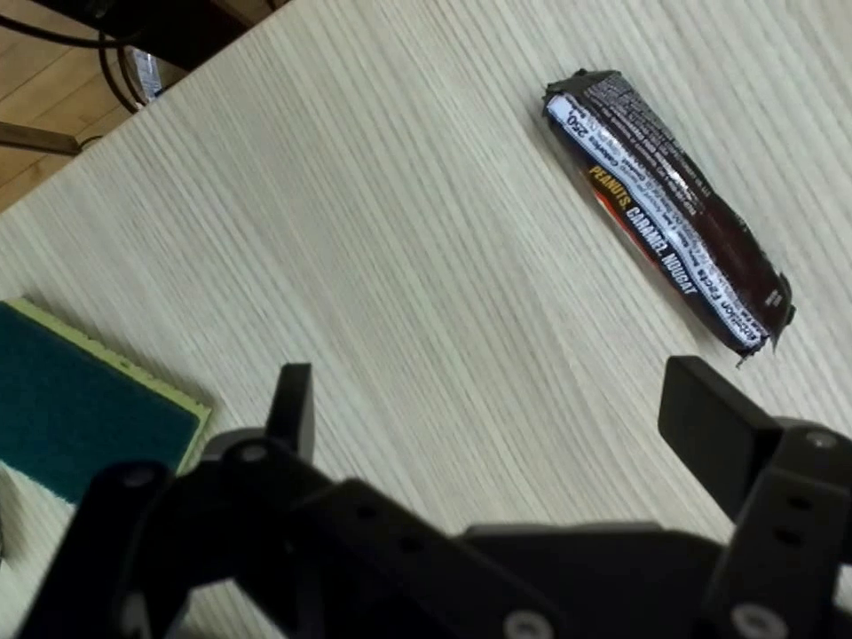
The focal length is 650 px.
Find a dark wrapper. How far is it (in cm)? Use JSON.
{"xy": [666, 213], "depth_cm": 23.0}
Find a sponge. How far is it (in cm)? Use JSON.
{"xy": [75, 403], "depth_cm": 29.3}
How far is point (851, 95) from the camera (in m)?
0.24
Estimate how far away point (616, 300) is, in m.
0.27
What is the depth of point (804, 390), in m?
0.26
